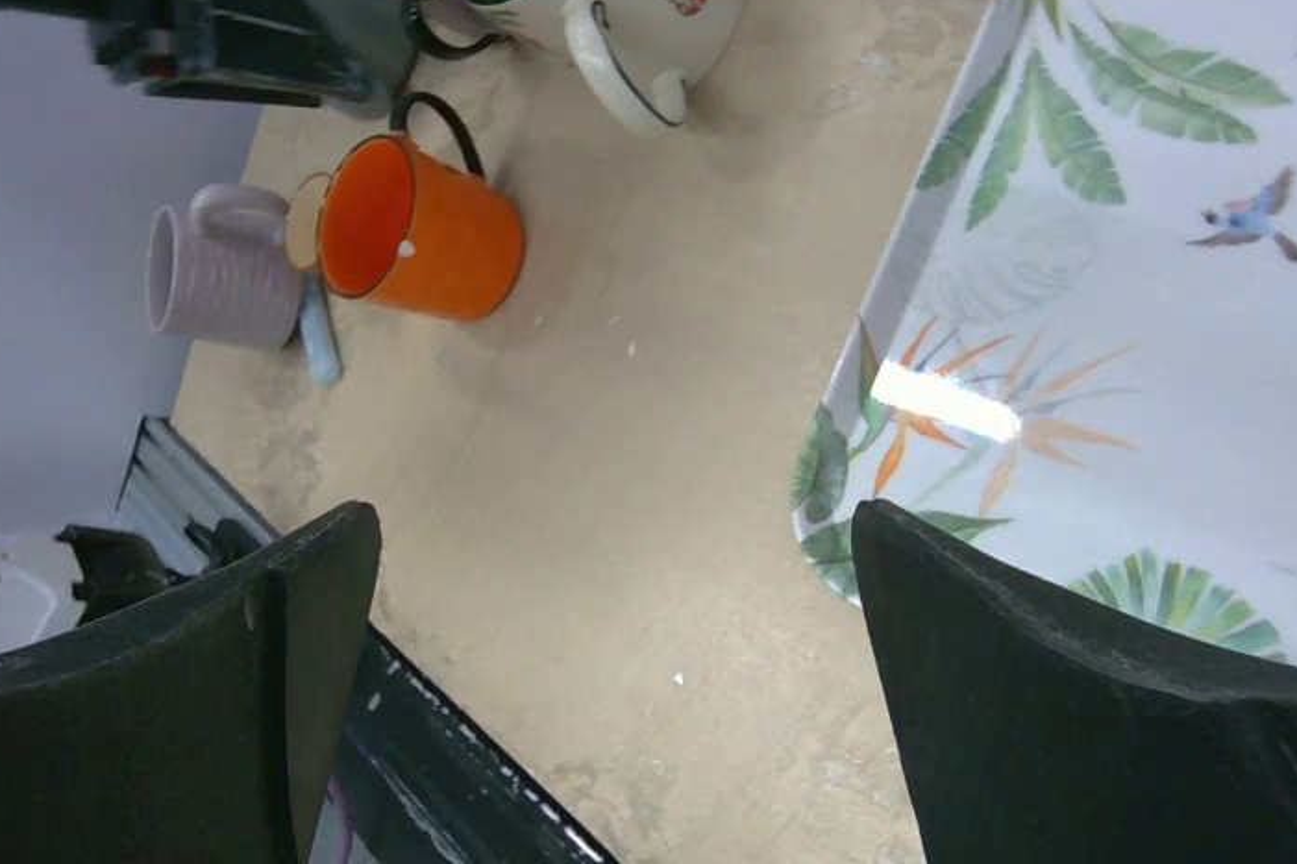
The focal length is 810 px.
[request] Using the wrist camera's axes, express the position of the orange mug at (376, 211) relative to the white mug at (644, 26) as left/right, up/down and forward/back distances.
A. right 15.6 centimetres / down 5.4 centimetres / forward 11.1 centimetres
B. left 15.6 centimetres / up 5.4 centimetres / forward 11.1 centimetres
C. right 15.6 centimetres / up 5.4 centimetres / forward 11.1 centimetres
D. left 15.6 centimetres / down 5.4 centimetres / forward 11.1 centimetres
[reply] D
[request] Which way, closer to the camera or farther from it, must the orange mug at (376, 211) be carried to arrive at the leaf-print tray at (1107, 393)?
A. closer
B. farther
[reply] A
[request] Which side of the orange mug at (376, 211) is the leaf-print tray at (1107, 393) on in the image, left or right?
A. right
B. left
[reply] A
